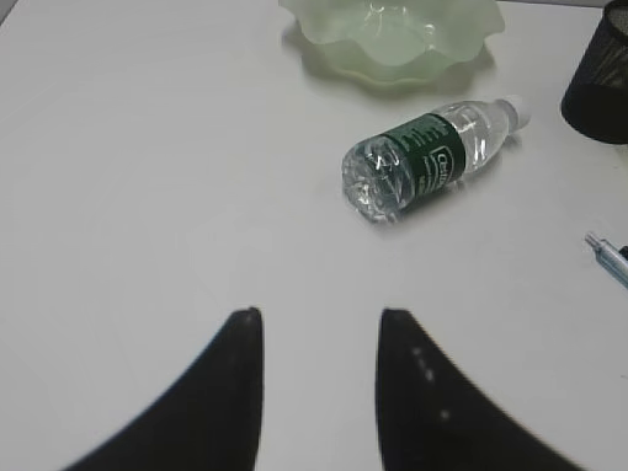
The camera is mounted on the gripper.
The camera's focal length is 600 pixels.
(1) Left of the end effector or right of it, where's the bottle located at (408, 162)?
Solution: Right
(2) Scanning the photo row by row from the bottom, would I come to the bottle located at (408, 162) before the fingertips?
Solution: No
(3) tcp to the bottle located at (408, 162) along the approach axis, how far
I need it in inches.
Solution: 13 inches
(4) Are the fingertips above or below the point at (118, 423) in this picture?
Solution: Above
